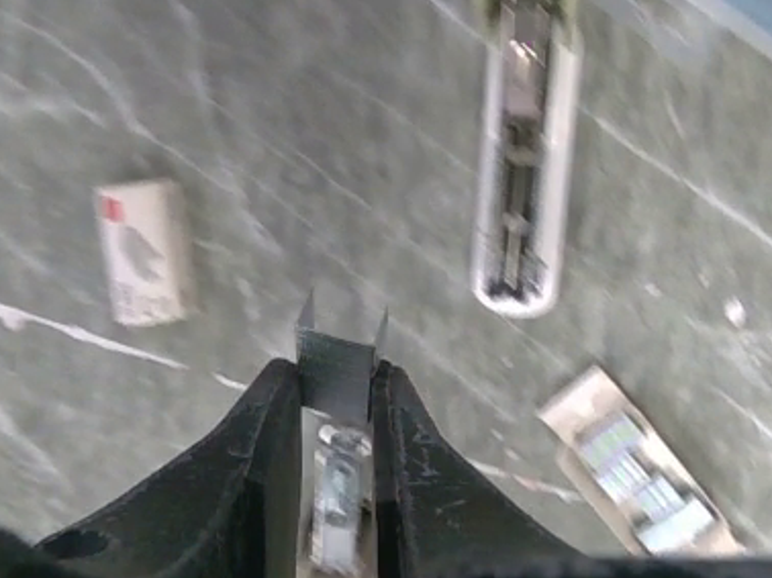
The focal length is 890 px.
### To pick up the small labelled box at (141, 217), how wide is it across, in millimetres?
34 millimetres

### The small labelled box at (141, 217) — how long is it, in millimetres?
54 millimetres

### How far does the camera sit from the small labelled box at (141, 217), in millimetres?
337 millimetres

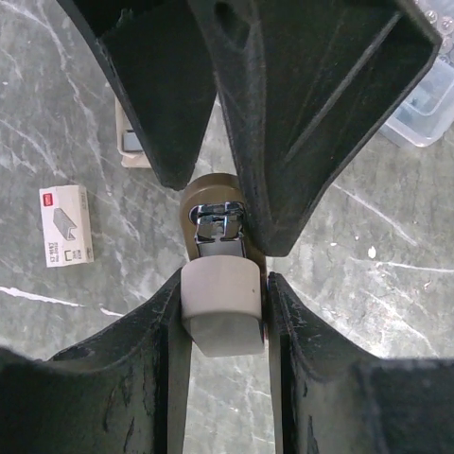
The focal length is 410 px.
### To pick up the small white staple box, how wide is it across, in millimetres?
30 millimetres

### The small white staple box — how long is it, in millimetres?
52 millimetres

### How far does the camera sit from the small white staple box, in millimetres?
275 millimetres

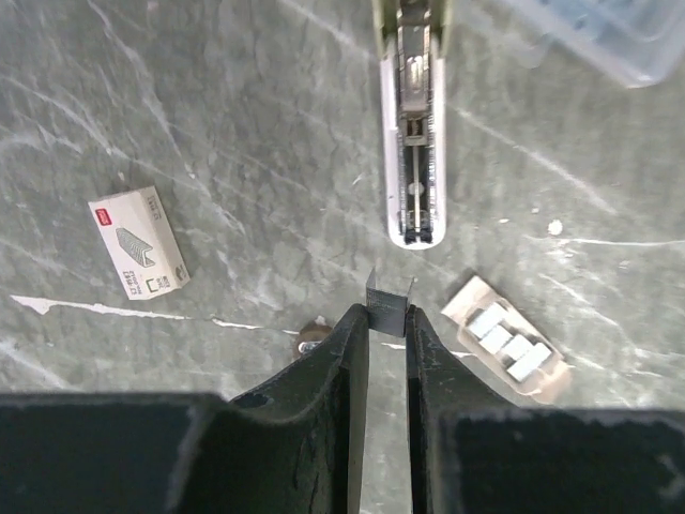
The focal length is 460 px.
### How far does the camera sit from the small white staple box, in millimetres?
228 millimetres

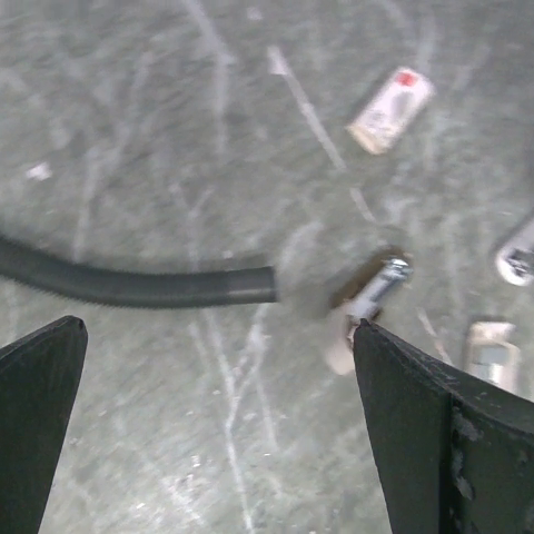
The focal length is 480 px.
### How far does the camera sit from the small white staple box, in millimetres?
322 millimetres

